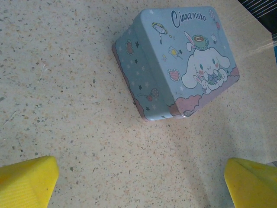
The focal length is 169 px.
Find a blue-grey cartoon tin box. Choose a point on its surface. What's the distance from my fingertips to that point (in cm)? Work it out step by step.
Where the fingertips would meet: pixel (140, 165), depth ≈ 9.3 cm
Blue-grey cartoon tin box: pixel (181, 60), depth ≈ 20.1 cm
Ahead = object depth − fingertip depth = 20.1 − 9.3 = 10.8 cm
Right of the fingertips ≈ 5.1 cm
Down from the fingertips ≈ -8.5 cm
Straight-line distance = √(ahead² + right² + down²) = √(10.8² + 5.1² + (-8.5)²) = 14.7 cm
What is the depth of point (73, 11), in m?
0.216
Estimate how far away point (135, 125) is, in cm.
23.6
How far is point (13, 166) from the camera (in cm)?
7.6
